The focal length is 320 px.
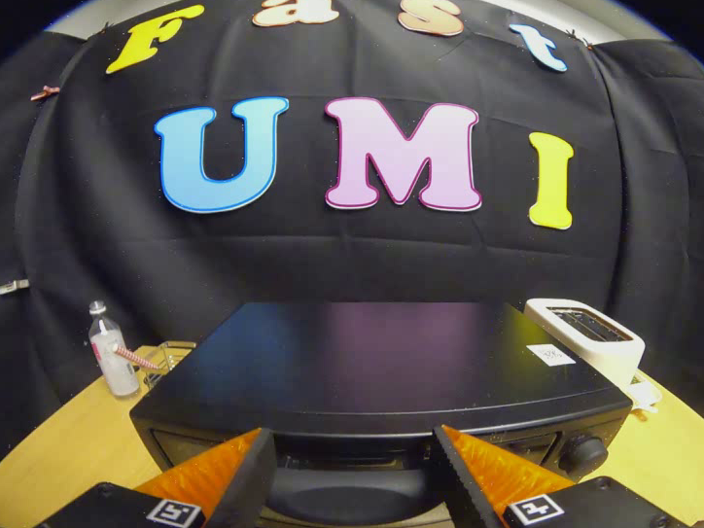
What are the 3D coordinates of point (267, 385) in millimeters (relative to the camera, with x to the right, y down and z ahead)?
(-50, 81, 170)

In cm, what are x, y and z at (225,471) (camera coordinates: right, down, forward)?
(-4.8, 8.6, 8.7)

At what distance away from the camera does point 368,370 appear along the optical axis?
0.625 feet

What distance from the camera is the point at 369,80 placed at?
0.647m

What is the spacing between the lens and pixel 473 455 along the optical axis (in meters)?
0.098

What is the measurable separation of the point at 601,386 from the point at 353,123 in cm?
70.5

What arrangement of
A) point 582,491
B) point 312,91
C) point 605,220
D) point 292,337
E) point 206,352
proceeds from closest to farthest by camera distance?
1. point 582,491
2. point 206,352
3. point 292,337
4. point 312,91
5. point 605,220

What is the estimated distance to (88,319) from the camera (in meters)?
0.605

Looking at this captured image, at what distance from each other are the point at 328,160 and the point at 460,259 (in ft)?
1.286

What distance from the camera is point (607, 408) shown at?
0.126 meters

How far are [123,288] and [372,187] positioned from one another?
66.0cm

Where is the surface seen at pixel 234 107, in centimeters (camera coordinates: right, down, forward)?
(-26.8, -43.5, 63.1)

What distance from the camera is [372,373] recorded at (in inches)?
7.33

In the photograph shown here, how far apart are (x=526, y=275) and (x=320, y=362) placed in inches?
27.89

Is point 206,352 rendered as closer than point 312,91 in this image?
Yes

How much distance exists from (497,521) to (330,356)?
0.170 metres

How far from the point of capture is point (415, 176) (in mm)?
688

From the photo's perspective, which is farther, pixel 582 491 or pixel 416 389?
pixel 416 389

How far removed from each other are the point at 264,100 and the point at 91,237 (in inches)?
22.17

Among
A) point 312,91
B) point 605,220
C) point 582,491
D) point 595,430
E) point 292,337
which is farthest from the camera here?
point 605,220

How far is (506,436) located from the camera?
4.94 inches

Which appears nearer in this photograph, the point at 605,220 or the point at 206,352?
the point at 206,352

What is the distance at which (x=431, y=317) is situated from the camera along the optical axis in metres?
0.292
